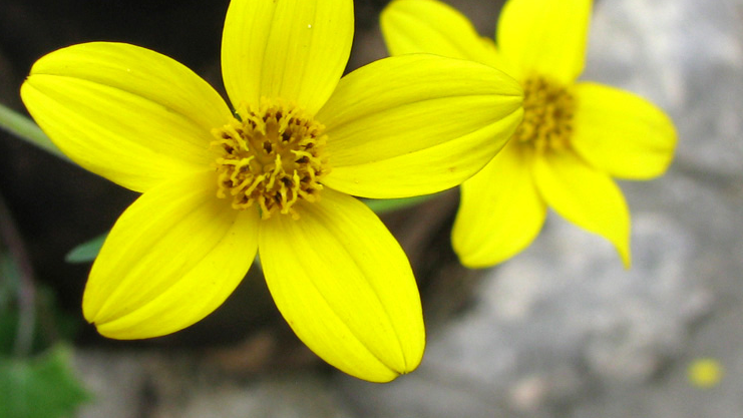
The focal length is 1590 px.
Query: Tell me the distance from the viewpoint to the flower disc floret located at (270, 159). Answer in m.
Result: 0.124m from the camera.
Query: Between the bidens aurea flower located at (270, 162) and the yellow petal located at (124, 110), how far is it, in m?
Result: Roughly 0.013m in a straight line.
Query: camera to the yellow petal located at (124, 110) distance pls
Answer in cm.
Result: 11.8cm from the camera.
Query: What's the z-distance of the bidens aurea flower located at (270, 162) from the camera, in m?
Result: Its depth is about 0.124m.
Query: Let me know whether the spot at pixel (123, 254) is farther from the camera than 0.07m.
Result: Yes.
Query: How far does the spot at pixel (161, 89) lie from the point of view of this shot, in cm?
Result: The spot at pixel (161, 89) sits about 12.0cm away.
